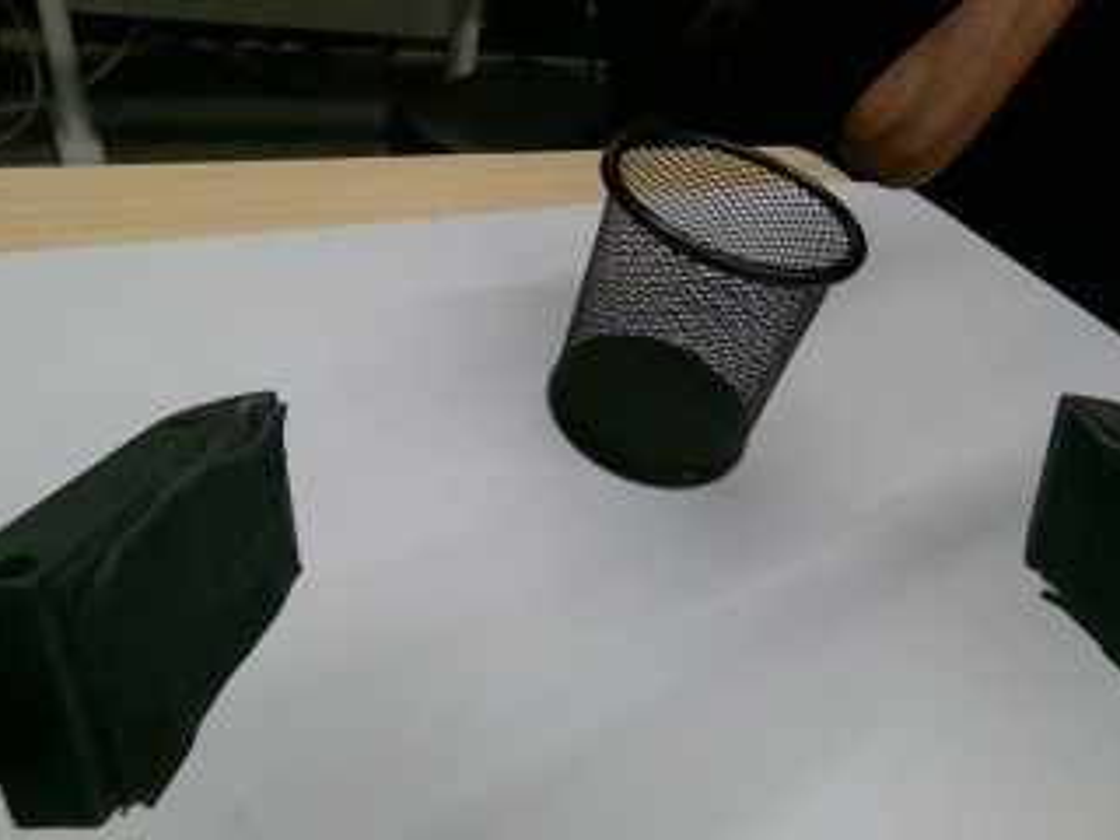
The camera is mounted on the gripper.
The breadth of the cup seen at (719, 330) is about 7.5 cm.
